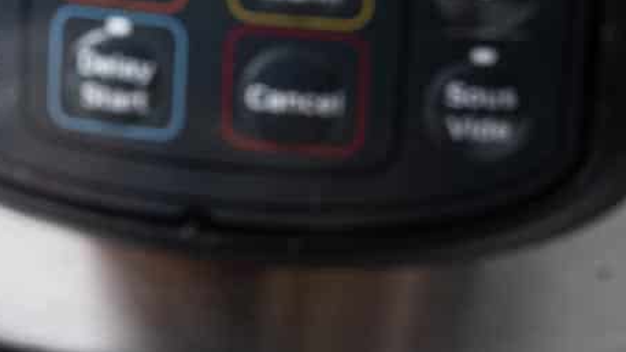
how wide the red outlined button seen at (295, 93) is? In centimetres, please. Format: JSON
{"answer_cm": 2.2}

From this vantage point, how far off is the red outlined button seen at (295, 93)? In centimetres, please. Format: JSON
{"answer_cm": 66.3}

